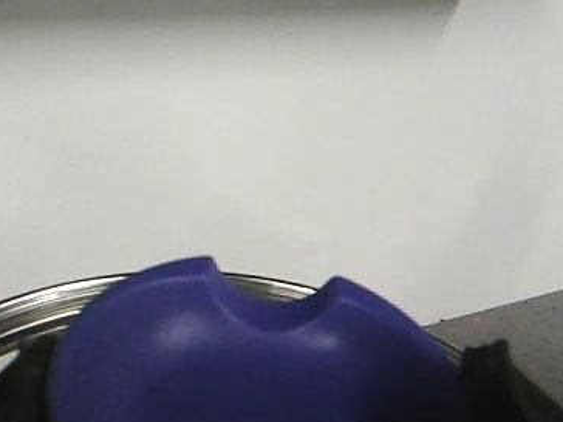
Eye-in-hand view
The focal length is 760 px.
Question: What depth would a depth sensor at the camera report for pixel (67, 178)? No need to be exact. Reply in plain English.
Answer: In this image, the depth of pixel (67, 178) is roughly 41cm.

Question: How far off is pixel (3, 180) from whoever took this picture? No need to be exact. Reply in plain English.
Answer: The picture puts pixel (3, 180) at a depth of 40cm.

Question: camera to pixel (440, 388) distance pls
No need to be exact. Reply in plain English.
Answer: The distance from the camera to pixel (440, 388) is 11cm.

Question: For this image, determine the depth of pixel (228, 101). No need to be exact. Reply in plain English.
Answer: The estimated depth of pixel (228, 101) from the camera is 44cm.

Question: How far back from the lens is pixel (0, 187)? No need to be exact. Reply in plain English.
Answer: Pixel (0, 187) lies at roughly 40cm from the camera.

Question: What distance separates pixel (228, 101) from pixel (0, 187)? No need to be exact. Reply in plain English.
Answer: From pixel (228, 101) to pixel (0, 187) it is 13cm.

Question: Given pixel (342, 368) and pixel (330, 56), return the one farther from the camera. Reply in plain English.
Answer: Of the two, pixel (342, 368) and pixel (330, 56), the farther is pixel (330, 56).

